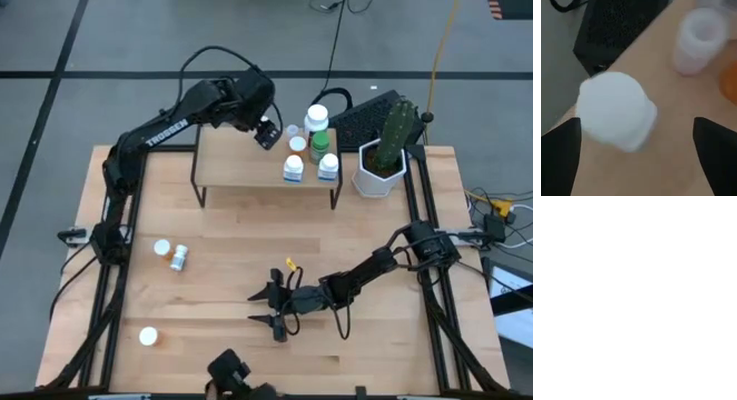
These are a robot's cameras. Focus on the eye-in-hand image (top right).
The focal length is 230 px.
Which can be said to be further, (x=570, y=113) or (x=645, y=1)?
(x=645, y=1)

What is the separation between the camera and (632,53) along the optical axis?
0.206 metres

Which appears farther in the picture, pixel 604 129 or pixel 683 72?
pixel 683 72

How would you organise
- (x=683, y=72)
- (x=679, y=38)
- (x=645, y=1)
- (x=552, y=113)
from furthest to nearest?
(x=552, y=113)
(x=645, y=1)
(x=683, y=72)
(x=679, y=38)

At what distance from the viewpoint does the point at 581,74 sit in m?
1.211

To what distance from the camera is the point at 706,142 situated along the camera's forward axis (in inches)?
3.80

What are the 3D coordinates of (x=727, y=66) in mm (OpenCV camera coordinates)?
(74, -26, 204)

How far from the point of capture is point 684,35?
171mm

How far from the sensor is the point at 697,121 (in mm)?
107

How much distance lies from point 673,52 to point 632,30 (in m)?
0.515

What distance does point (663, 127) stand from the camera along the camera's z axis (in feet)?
0.639

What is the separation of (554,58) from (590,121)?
1.202 metres

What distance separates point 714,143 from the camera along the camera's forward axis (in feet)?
0.298

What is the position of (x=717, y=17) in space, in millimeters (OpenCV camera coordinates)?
(55, -57, 170)

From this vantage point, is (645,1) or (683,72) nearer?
(683,72)

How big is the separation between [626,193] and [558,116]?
1.064 m

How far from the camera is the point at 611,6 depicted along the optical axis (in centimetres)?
70.7

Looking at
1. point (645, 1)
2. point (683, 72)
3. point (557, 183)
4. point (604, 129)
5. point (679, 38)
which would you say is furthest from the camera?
point (645, 1)

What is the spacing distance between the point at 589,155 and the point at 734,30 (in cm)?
16.2

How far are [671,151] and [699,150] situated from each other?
0.090 metres

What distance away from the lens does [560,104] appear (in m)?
1.181

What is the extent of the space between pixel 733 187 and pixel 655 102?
0.122 m

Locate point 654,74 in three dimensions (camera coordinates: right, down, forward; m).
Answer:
(0.013, -0.021, 0.203)
